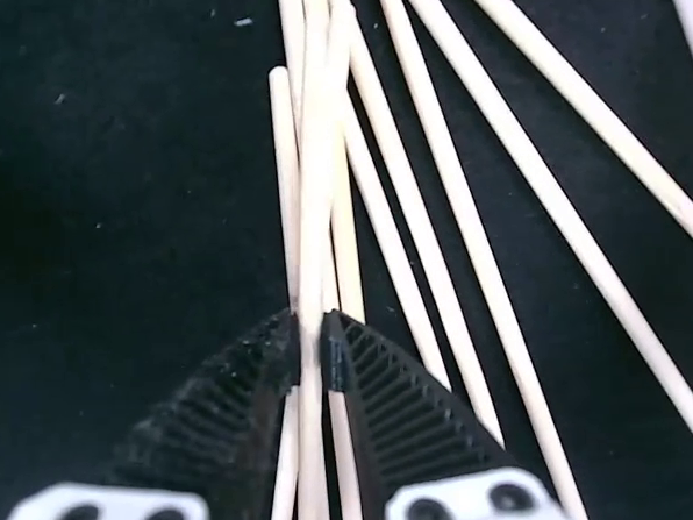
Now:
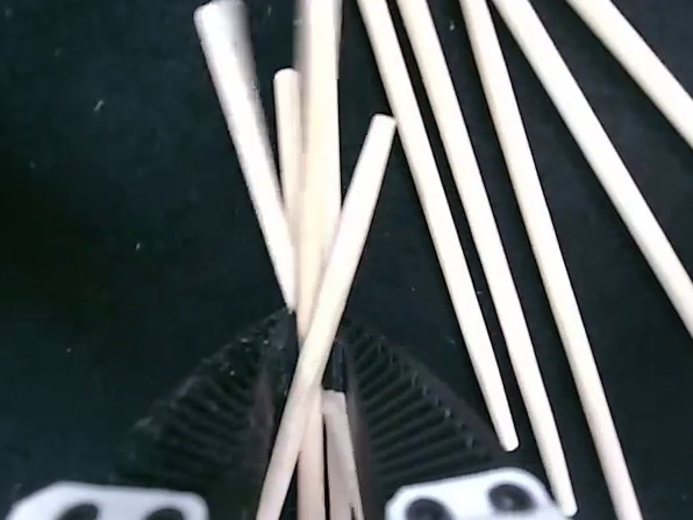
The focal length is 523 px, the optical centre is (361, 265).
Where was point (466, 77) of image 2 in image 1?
[390, 69]
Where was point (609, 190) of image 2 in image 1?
[521, 168]
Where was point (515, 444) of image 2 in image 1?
hidden
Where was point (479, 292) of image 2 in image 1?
[410, 263]
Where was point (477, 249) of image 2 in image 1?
[406, 223]
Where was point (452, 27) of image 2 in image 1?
[376, 25]
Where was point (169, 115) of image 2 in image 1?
[123, 105]
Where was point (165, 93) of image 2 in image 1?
[120, 85]
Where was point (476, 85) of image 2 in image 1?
[398, 76]
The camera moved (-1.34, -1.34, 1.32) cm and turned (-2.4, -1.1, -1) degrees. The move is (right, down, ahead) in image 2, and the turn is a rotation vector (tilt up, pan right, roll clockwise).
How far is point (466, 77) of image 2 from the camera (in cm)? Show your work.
Same point in image 1: (390, 69)
Lens distortion: small
Corrected for the turn = (390, 69) rotated by (2.4, 1.1, 1) degrees = (404, 44)
Parallax in x = 404 − 466 = -62 px
Pixels from centre = 404 − 361 = 43 px
Depth = (focal length × move right − pixels from centre × move ahead) / parallax = (523 × (-1.34) − 43 × 1.32) / (-62) = (-700.82 − 56.76) / (-62) = -757.58 / (-62) = 12.2 cm
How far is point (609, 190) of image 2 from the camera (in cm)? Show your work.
Same point in image 1: (521, 168)
Lens distortion: small
Corrected for the turn = (521, 168) rotated by (2.4, 1.1, 1) degrees = (535, 147)
Parallax in x = 535 − 609 = -74 px
Pixels from centre = 535 − 361 = 174 px
Depth = (focal length × move right − pixels from centre × move ahead) / parallax = (523 × (-1.34) − 174 × 1.32) / (-74) = (-700.82 − 229.68) / (-74) = -930.5 / (-74) = 12.6 cm
